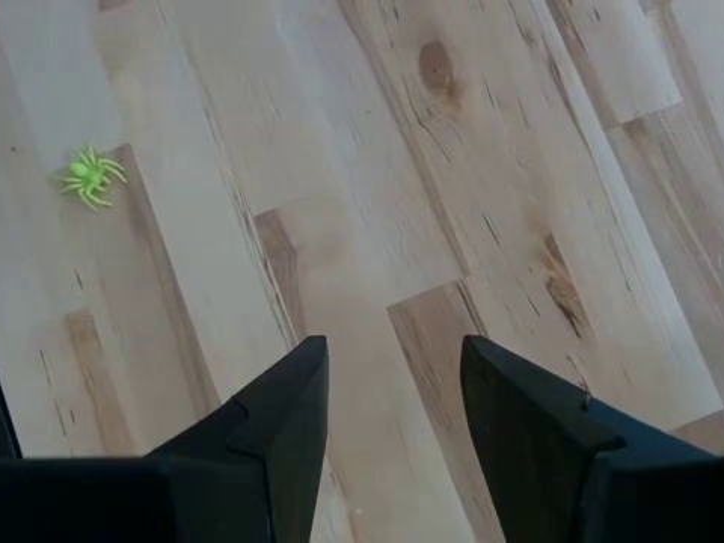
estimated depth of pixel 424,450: 22.8 cm
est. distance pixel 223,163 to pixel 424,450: 16.8 cm
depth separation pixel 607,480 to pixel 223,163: 18.3 cm
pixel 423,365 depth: 23.1 cm
